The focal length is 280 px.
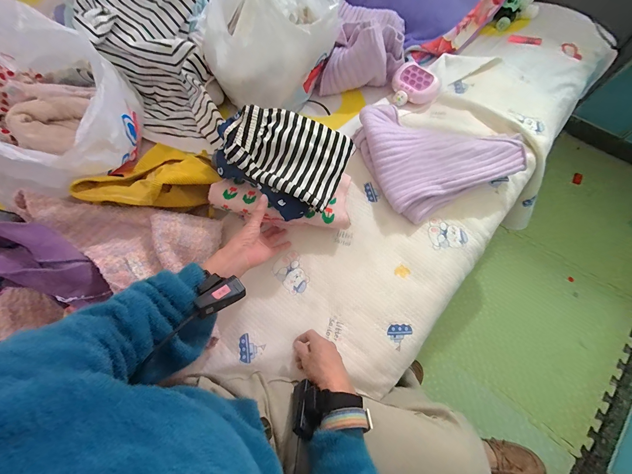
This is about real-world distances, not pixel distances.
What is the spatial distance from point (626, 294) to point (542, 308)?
0.27 m

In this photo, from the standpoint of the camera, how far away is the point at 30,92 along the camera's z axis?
49.8 cm

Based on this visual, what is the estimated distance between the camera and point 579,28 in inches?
27.88

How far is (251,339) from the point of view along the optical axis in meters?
0.52

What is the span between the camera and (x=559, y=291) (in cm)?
96.3

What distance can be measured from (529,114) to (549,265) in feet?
1.99

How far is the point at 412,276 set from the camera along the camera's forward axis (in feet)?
1.84

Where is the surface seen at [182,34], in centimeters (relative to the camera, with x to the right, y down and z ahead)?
(-30.4, -46.3, 63.1)

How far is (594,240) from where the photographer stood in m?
1.04

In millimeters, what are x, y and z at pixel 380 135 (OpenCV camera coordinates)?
(140, -219, 596)

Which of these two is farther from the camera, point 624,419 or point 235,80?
point 624,419

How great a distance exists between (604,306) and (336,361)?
1.07m

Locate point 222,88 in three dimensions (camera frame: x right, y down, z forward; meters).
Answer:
(-0.224, -0.357, 0.665)

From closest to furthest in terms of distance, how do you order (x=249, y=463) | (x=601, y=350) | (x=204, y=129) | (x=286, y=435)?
1. (x=249, y=463)
2. (x=286, y=435)
3. (x=204, y=129)
4. (x=601, y=350)

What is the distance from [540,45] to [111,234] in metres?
1.08

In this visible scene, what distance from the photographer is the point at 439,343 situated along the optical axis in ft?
3.25

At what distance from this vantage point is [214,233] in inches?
21.58

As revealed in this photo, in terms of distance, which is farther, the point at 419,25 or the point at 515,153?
the point at 419,25

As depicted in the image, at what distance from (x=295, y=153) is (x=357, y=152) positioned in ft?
0.68

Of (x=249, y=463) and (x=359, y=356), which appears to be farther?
(x=359, y=356)

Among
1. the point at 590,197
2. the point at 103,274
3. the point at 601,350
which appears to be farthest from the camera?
the point at 590,197

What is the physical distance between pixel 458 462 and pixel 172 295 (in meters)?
0.43

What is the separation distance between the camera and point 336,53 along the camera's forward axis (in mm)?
670
